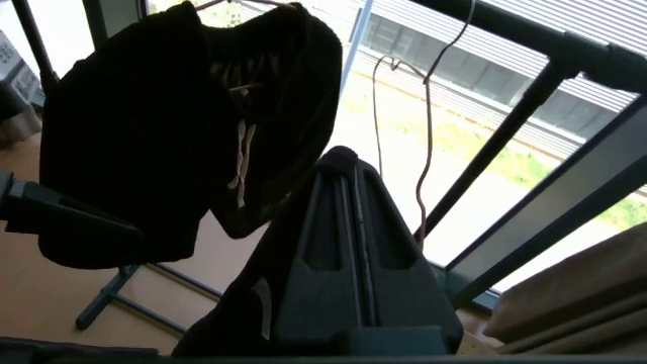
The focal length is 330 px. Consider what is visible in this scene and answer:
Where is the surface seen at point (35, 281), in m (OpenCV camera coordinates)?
(-0.923, 0.329, 1.050)

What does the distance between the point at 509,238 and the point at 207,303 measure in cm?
104.3

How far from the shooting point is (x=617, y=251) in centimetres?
85.5

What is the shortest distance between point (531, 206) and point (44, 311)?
155.5 centimetres

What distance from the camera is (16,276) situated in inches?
41.14

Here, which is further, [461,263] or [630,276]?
[461,263]

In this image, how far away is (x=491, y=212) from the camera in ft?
3.79

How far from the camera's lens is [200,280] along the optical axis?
1.18 metres

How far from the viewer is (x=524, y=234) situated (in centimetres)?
100.7

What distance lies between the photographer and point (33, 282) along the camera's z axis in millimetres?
1048

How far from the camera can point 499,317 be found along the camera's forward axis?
120.6 cm

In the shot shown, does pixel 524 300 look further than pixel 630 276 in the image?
Yes

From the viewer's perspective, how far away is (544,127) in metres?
0.90

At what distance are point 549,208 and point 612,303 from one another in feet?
0.94

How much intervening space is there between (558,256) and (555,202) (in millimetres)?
279

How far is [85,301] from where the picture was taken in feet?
3.45

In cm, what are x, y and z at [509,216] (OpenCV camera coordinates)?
(64.3, 12.5, 111.4)

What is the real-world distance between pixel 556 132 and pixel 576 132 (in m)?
0.05

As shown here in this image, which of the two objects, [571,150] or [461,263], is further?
[461,263]

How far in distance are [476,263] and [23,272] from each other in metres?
1.54

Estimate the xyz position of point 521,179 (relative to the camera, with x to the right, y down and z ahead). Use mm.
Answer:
(636, -2, 1035)
